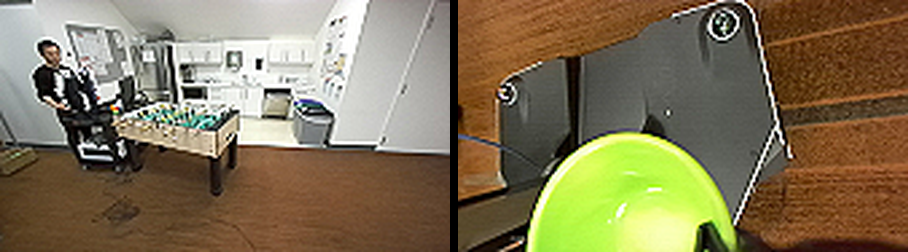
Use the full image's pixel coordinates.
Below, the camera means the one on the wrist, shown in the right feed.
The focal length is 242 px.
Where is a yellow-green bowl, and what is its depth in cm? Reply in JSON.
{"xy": [633, 197], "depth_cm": 17.3}
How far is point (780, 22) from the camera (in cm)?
67.5
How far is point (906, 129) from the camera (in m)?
0.583
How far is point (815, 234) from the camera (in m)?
0.618
